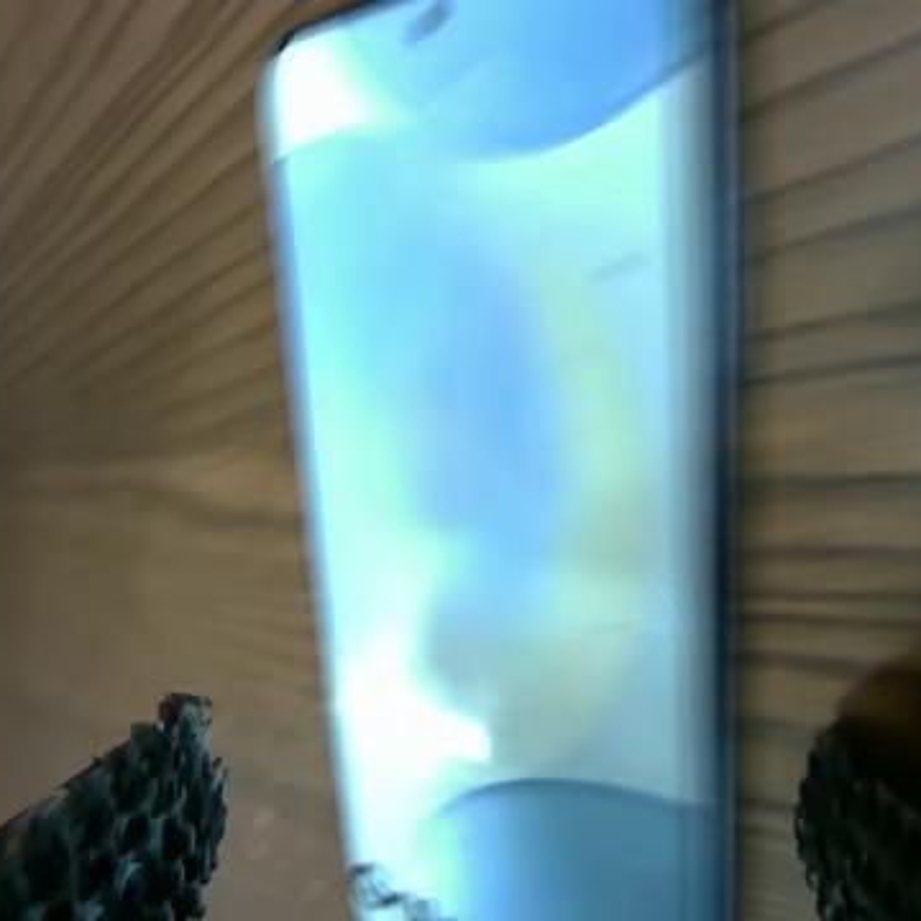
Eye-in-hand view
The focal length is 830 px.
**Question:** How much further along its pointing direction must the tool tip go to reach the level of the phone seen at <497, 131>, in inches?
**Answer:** about 1.5 inches

